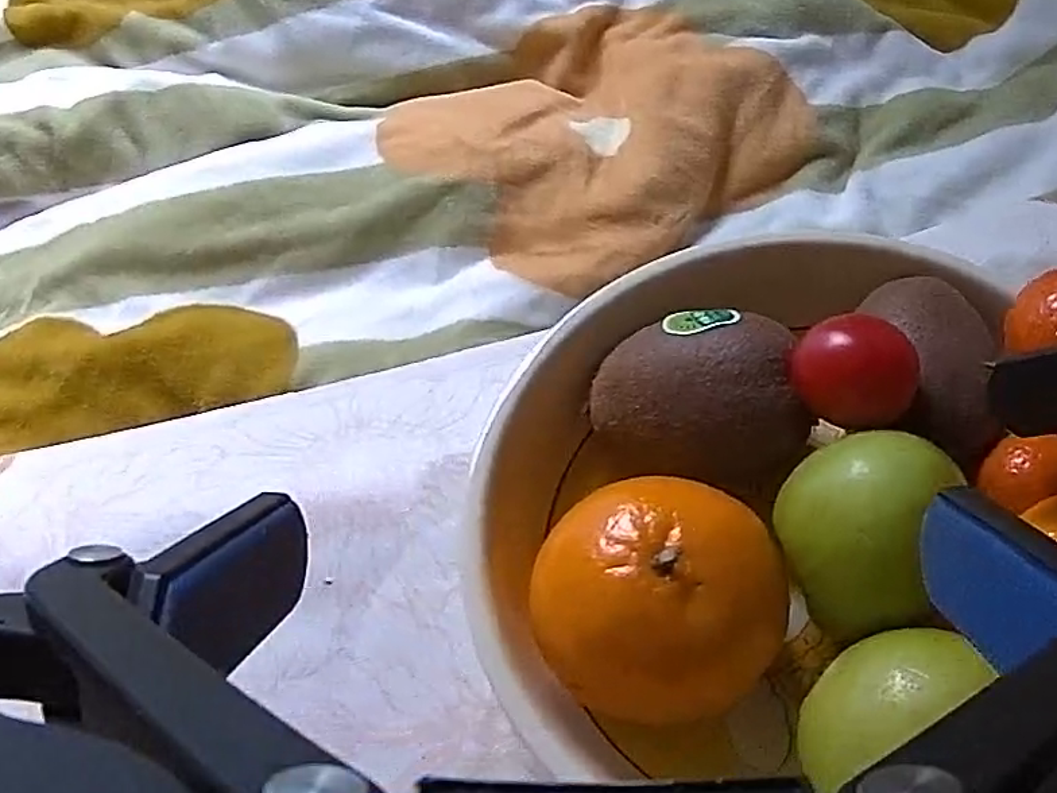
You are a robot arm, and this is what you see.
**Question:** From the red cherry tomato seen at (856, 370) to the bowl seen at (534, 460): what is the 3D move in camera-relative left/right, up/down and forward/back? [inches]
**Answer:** left: 3.3, down: 1.0, forward: 0.8

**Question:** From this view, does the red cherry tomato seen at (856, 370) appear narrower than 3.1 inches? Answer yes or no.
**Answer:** Yes.

